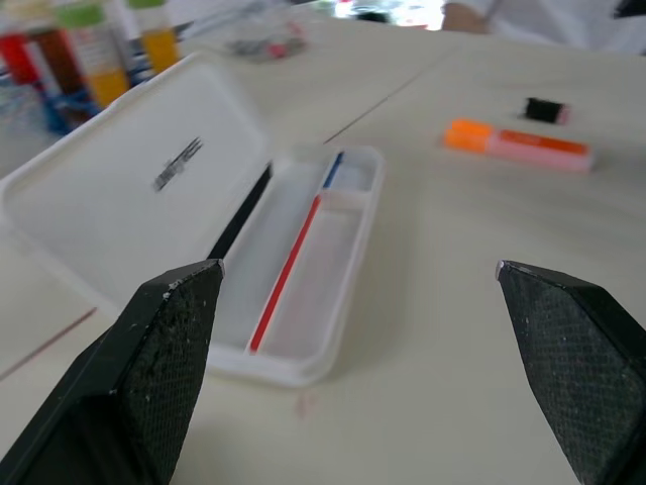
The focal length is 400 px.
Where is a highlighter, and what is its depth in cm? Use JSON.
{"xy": [469, 135], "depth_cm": 33.5}
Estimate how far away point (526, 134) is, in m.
0.326
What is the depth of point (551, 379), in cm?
7.9
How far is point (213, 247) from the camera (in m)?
0.241
